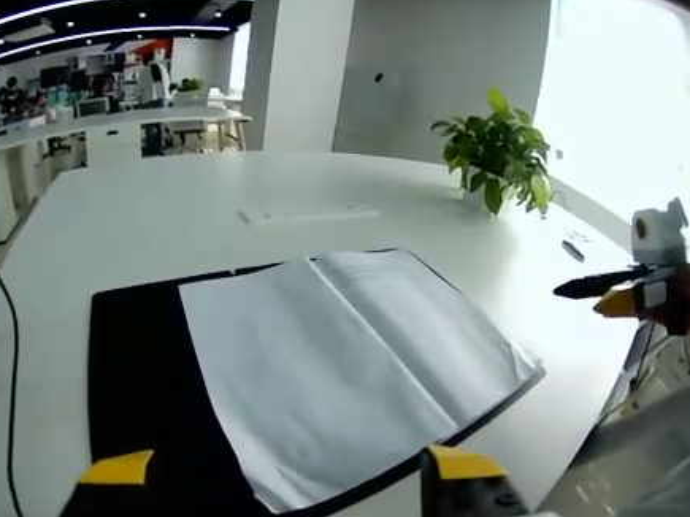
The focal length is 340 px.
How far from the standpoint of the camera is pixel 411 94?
295.6cm

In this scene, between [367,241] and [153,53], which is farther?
[153,53]

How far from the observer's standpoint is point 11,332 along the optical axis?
23.0 centimetres

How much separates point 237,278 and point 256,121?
9.195ft

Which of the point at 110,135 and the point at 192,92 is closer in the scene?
the point at 110,135

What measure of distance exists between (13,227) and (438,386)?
305.3 cm

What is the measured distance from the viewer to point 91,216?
0.501 m

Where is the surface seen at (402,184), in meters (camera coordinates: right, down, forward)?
(0.180, -0.229, 1.014)

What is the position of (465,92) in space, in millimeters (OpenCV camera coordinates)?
(1089, -1450, 2538)

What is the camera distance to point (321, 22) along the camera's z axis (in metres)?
2.436

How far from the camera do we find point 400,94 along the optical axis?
3043 mm

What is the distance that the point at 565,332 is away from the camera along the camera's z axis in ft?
1.528

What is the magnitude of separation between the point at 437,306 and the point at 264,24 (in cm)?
304.3

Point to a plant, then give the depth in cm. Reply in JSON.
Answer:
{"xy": [498, 157], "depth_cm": 83.9}

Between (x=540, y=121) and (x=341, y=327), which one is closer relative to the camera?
(x=341, y=327)

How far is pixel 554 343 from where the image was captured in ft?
1.413

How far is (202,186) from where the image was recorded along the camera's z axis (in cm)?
70.2

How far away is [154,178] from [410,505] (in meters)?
0.837
